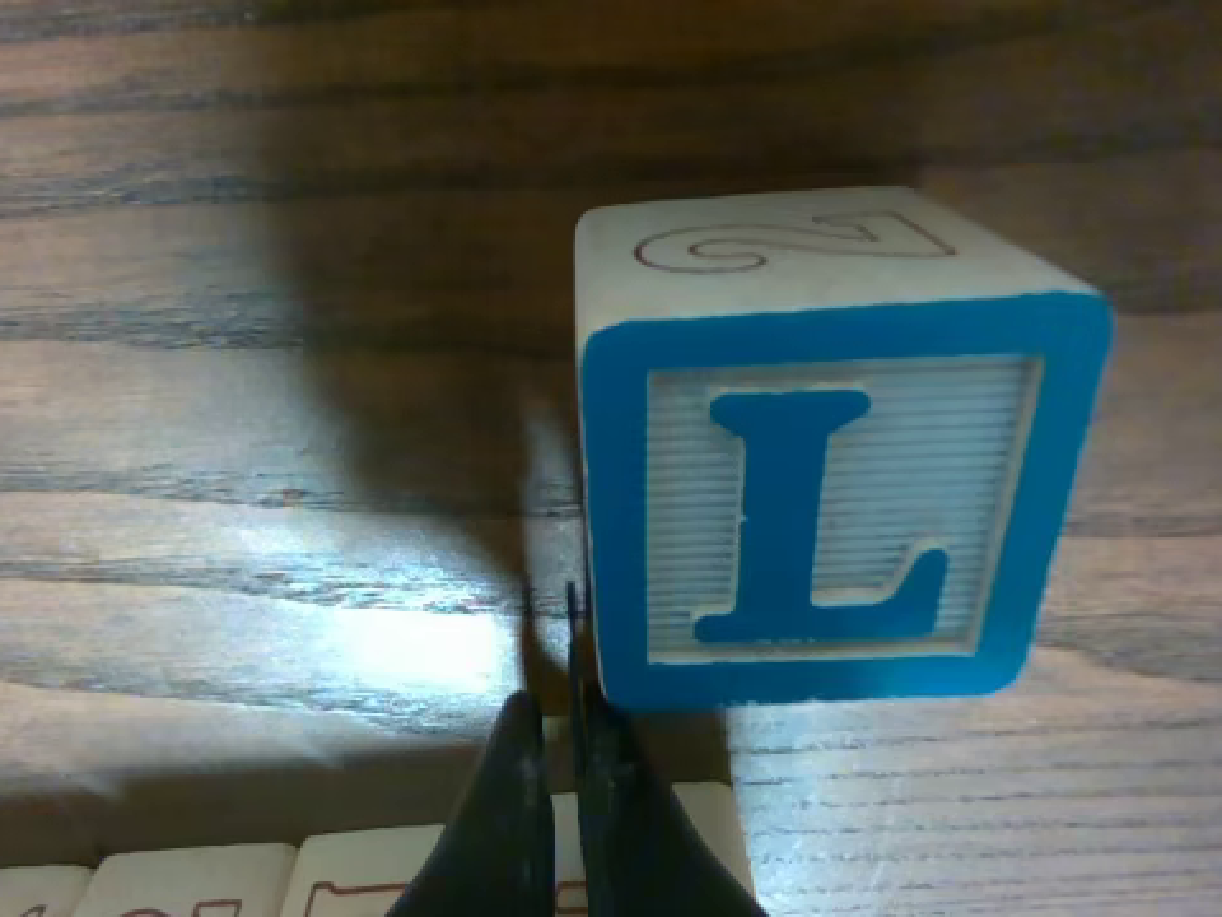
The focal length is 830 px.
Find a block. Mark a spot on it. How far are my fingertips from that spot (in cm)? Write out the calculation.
Where the fingertips would meet: at (537, 757), depth: about 9.5 cm
Block: at (838, 355), depth: about 4.7 cm
Forward = object depth - fingertip depth = 4.7 - 9.5 = -4.8 cm
Right of the fingertips: about 1.7 cm
Down from the fingertips: about -4.0 cm
Distance = sqrt(forward^2 + right^2 + down^2) = sqrt((-4.8)^2 + 1.7^2 + (-4.0)^2) = 6.5 cm
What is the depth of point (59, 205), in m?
0.074
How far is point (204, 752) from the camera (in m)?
0.108
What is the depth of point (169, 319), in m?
0.079
